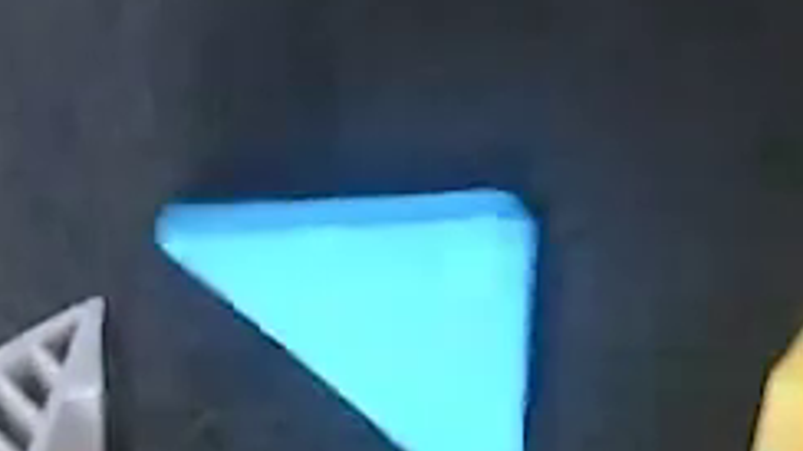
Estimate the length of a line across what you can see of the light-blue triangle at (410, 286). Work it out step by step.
Real size ~ 2.3 cm
Edges: (326, 386), (494, 188)
Size in pixels = sqrt((494 - 326)**2 + (386 - 188)**2) = 260 px
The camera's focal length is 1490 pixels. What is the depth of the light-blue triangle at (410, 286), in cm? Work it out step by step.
Distance from the camera = focal length * real size / size in pixels = 1490 * 2.3 / 260 = 13.2 cm
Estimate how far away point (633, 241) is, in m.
0.138
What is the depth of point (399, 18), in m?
0.129
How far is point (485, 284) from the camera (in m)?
0.131
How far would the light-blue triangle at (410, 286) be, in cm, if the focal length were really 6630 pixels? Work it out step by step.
Distance from the camera = focal length * real size / size in pixels = 6630 * 2.3 / 260 = 58.6 cm
